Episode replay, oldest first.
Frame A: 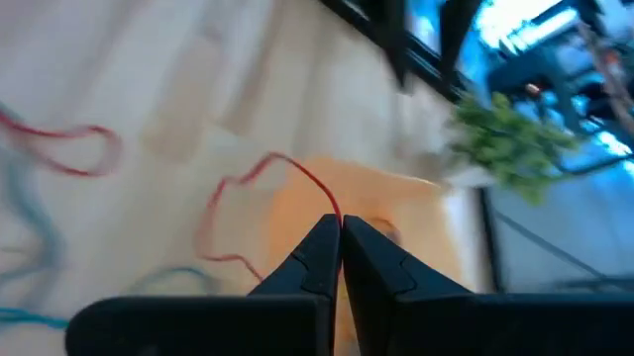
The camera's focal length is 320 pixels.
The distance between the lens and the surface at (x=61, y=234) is 7.9 in.
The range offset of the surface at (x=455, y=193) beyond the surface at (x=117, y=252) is 11.5 in.
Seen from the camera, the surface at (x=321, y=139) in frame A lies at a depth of 14.6 in.
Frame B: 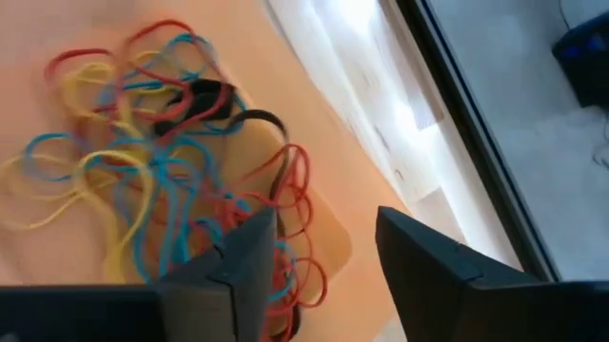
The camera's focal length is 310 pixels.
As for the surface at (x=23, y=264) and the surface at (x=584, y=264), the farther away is the surface at (x=584, y=264).
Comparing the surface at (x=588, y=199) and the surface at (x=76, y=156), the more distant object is the surface at (x=588, y=199).
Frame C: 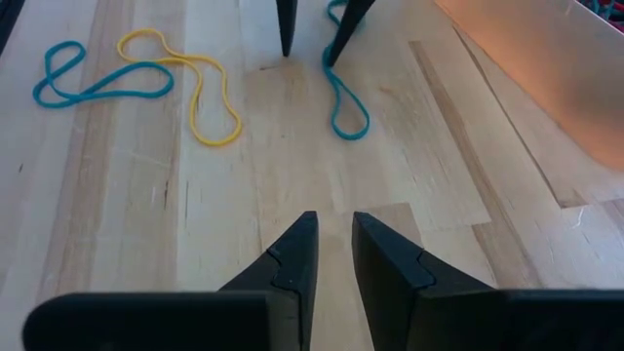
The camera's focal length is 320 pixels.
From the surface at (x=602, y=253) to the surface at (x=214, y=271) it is 8.3 in.
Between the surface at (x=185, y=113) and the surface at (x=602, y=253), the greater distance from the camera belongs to the surface at (x=185, y=113).
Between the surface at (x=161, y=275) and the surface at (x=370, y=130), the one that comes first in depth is the surface at (x=161, y=275).
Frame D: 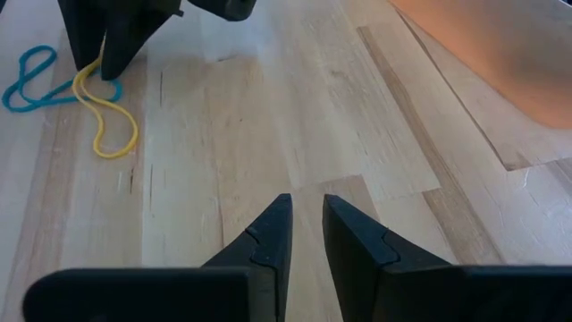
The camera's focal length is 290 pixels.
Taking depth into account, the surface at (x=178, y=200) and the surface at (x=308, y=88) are 4.8 in apart.
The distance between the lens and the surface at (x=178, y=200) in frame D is 6.9 in.
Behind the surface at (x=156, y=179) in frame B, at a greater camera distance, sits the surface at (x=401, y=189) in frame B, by 3.2 in.
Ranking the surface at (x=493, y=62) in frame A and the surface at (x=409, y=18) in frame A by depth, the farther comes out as the surface at (x=493, y=62) in frame A.
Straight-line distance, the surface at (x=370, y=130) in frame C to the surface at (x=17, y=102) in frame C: 9.8 in.
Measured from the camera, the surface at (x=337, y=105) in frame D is 8.2 in away.
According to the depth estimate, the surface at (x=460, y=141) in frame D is 7.5 in from the camera.
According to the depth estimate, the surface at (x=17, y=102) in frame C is 8.8 in from the camera.
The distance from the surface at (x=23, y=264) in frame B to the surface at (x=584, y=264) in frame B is 91.3 in.
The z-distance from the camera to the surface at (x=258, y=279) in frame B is 3.0 in.
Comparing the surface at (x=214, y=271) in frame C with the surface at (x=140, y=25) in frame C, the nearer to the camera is the surface at (x=214, y=271) in frame C.
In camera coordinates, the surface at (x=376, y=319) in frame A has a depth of 2.9 in.
